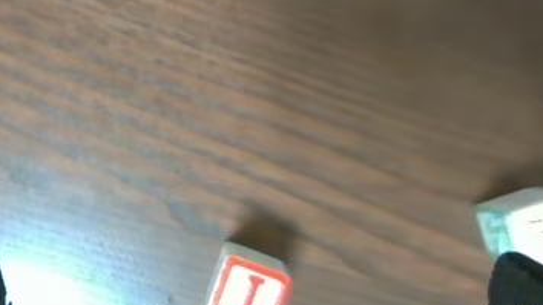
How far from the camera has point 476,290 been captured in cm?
27.0

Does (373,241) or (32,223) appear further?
(373,241)

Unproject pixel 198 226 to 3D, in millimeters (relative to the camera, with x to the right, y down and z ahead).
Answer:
(-37, 37, 252)

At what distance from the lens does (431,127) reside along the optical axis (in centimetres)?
26.6

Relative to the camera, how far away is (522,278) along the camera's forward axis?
0.087 m

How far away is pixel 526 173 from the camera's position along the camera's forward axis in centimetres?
27.3

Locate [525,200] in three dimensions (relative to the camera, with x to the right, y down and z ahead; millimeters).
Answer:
(123, 23, 252)

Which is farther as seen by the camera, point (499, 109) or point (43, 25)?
point (499, 109)

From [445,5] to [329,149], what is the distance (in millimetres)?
100

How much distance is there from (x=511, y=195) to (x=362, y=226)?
7.9 centimetres

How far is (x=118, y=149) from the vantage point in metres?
0.246

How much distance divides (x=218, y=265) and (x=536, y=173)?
174mm

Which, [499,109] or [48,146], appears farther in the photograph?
[499,109]

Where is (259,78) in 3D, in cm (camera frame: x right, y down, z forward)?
(-0.6, -3.8, 25.4)

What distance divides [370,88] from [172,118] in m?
0.104

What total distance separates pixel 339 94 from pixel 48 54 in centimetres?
15.0

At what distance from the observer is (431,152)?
0.266m

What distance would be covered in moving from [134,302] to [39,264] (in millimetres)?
50

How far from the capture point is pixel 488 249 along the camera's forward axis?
0.271 meters

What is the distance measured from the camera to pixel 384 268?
0.866ft

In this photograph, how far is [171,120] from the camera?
0.249 m
